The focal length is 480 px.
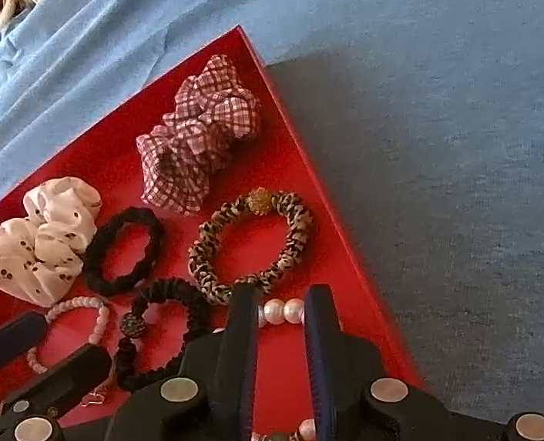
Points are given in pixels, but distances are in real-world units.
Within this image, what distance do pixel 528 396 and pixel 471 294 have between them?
45mm

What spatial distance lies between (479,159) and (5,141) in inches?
17.89

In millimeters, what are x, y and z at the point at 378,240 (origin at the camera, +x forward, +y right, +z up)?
(195, 45, -9)

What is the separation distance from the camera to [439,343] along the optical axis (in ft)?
0.526

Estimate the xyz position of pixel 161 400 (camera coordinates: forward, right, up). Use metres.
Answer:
(0.078, -0.019, -0.032)

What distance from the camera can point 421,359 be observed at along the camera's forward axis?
0.161m

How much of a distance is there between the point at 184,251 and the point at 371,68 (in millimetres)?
142

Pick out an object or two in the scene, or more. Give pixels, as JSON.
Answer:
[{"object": "pearl bracelet", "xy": [284, 312]}]

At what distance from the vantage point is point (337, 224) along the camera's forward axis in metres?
0.165

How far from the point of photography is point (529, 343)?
0.142 meters

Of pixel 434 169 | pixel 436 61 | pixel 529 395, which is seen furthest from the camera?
pixel 436 61

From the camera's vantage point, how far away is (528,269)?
155 mm

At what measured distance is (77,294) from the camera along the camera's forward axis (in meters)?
0.267

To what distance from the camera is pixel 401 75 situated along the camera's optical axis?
234mm

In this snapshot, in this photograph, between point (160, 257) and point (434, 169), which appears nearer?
point (434, 169)

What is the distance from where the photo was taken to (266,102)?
26.4 cm

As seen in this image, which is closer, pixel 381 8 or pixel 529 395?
pixel 529 395
